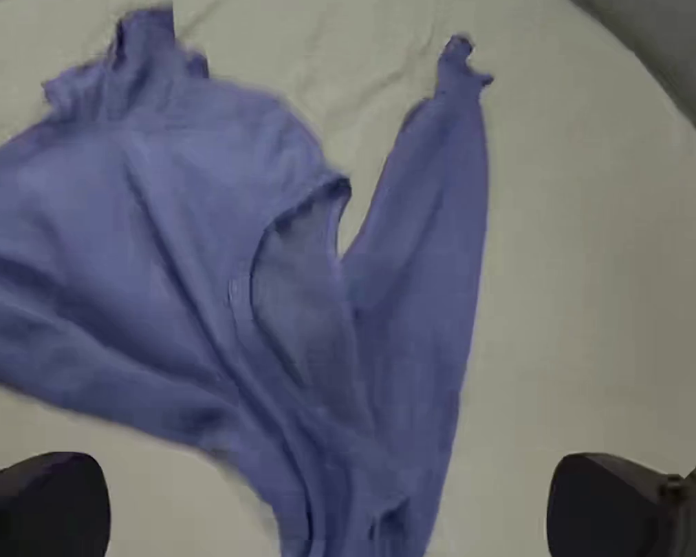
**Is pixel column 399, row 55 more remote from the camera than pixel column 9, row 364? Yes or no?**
Yes

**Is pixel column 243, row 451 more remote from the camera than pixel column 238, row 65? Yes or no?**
No

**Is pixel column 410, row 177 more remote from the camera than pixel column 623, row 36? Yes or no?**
No

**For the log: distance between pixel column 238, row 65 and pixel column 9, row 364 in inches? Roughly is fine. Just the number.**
14

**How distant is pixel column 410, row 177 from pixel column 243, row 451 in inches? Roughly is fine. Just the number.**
9

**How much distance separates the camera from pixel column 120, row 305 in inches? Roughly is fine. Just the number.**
8

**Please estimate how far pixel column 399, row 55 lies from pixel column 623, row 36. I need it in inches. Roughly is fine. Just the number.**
25

